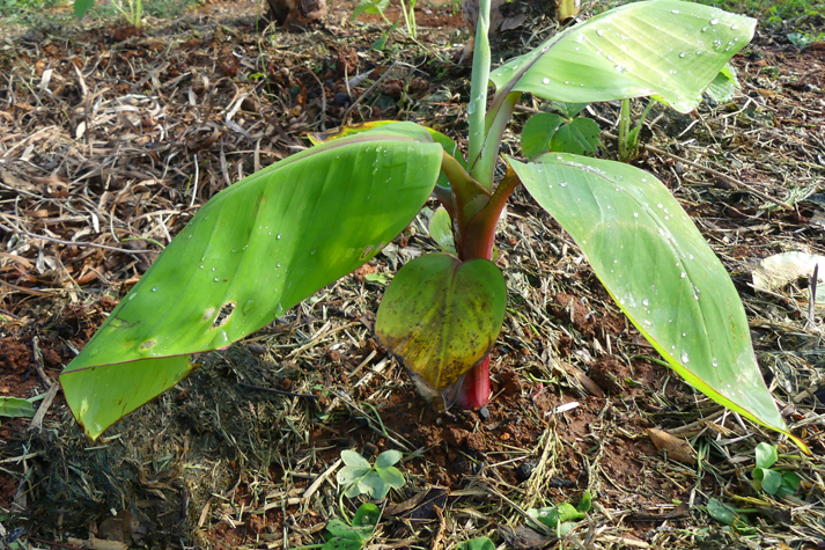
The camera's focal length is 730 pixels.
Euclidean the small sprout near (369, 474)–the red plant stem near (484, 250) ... 23.0 centimetres
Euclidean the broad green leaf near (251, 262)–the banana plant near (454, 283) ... 17.5 centimetres
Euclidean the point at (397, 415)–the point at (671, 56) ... 44.1 centimetres
